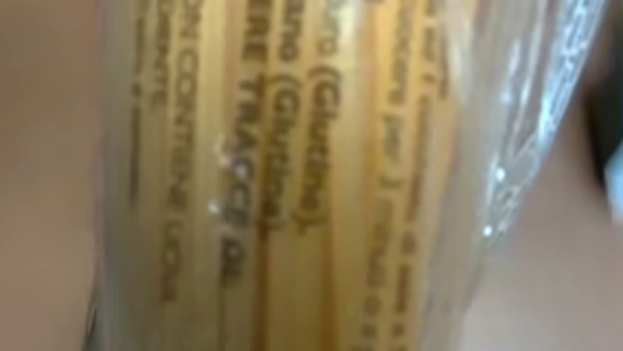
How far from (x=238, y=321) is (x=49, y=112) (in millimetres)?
530

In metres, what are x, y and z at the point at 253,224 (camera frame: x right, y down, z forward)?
(-0.006, 0.005, 0.066)

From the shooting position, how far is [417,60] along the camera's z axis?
0.222 feet

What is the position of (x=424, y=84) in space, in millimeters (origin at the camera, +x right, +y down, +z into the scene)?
(10, -8, 68)

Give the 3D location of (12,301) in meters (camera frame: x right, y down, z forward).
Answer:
(-0.209, 0.088, 0.472)

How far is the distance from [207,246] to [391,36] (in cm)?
2.6

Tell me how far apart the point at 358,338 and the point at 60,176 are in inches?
19.59

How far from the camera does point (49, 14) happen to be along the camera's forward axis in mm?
601

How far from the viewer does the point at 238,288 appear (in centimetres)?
6.6

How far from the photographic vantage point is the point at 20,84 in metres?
0.56

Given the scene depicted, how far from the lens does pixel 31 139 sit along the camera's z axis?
0.54 meters

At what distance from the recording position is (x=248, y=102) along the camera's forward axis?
0.07m

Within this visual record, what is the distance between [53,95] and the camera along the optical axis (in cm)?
56.0

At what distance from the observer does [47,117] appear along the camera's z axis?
0.55 meters

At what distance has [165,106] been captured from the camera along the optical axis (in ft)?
0.23

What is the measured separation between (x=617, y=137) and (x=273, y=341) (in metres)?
0.52
